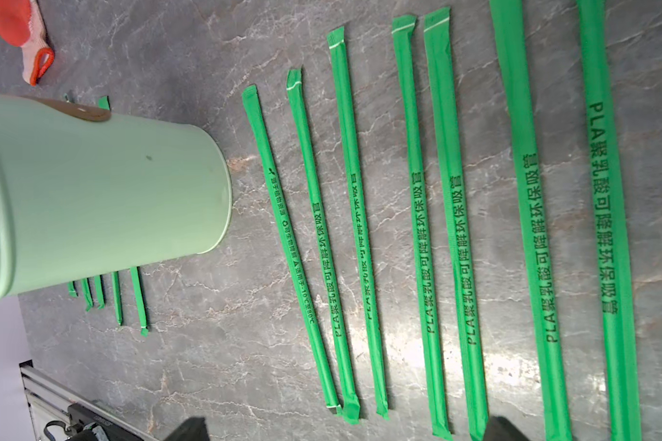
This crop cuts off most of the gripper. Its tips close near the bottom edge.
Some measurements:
**Question:** Check: the mint-green cup lies to the left of the end effector?
**Answer:** Yep.

**Question:** Looking at this wrist-camera photo, should the end effector go up or down to be pointed right at the mint-green cup?
**Answer:** Up.

**Question:** At what distance from the camera does the mint-green cup appear? Roughly is fine. Spell it out.
**Answer:** Sixteen centimetres.

